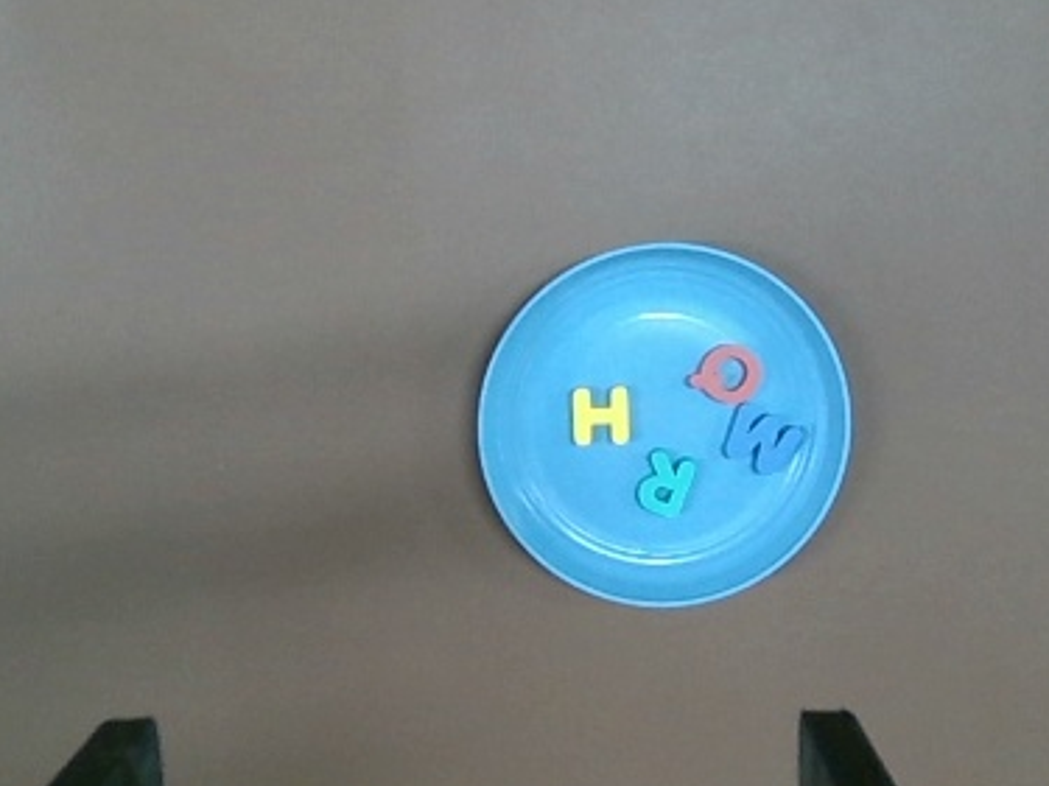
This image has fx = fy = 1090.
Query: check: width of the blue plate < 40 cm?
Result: yes
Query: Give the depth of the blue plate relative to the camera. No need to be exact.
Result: 59 cm
